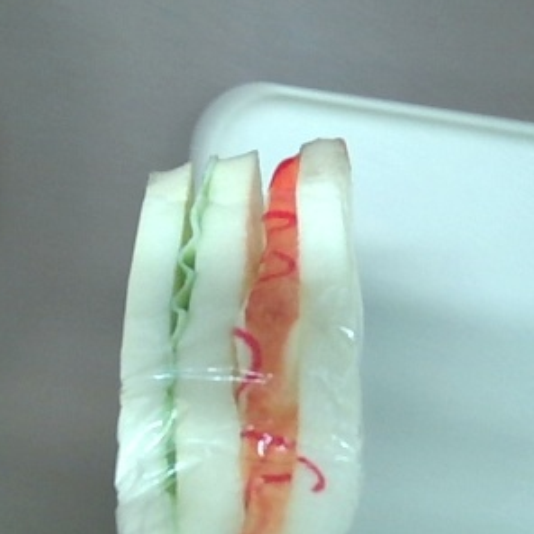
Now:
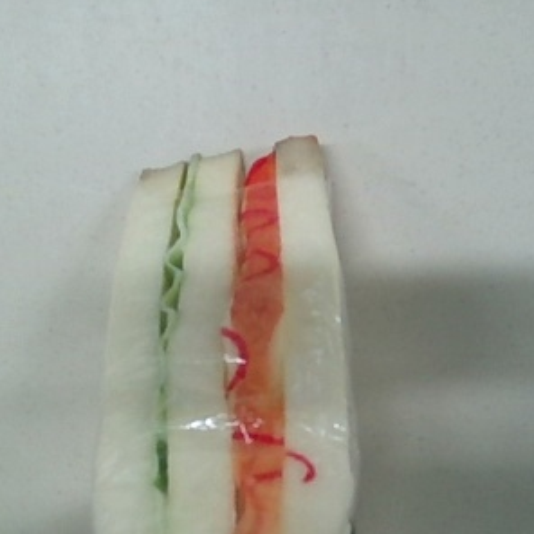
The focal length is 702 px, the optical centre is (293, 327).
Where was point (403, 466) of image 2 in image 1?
out of view
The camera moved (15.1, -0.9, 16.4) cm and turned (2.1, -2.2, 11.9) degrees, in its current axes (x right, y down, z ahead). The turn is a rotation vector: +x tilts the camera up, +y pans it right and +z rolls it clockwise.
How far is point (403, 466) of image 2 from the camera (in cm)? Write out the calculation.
Same point in image 1: out of view, so can't triangulate
Depth by eye ≈ 19.8 cm
